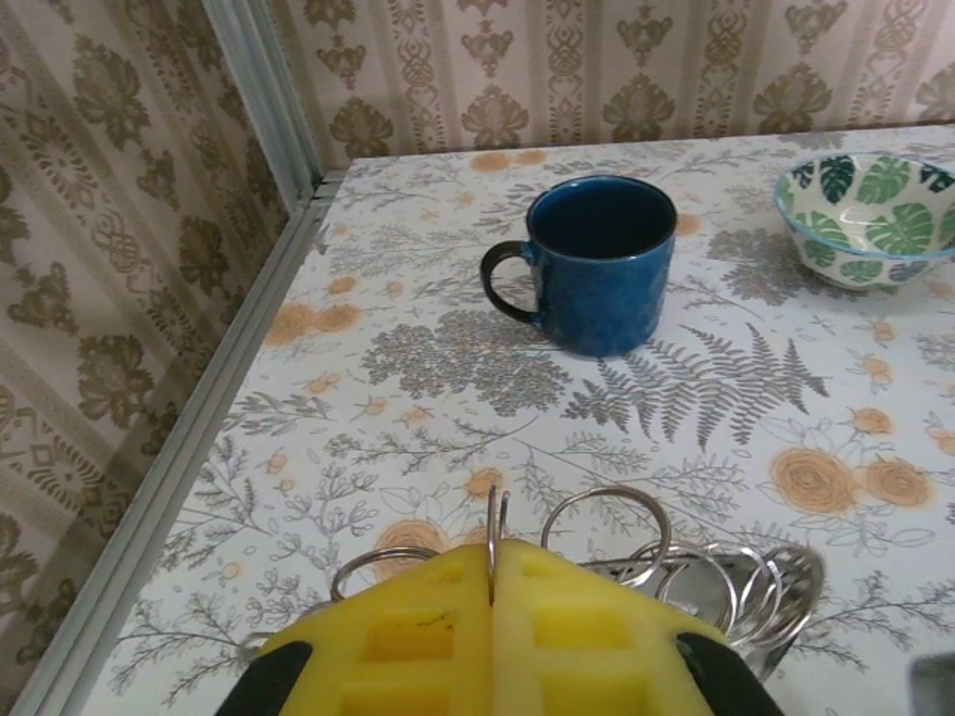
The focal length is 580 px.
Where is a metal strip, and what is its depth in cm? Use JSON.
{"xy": [249, 67], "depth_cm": 54.2}
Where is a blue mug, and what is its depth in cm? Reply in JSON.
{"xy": [615, 313], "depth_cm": 34.8}
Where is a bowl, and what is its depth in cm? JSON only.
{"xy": [870, 217], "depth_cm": 42.1}
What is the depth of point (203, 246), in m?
0.496
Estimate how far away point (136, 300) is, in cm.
41.8
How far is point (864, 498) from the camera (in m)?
0.296
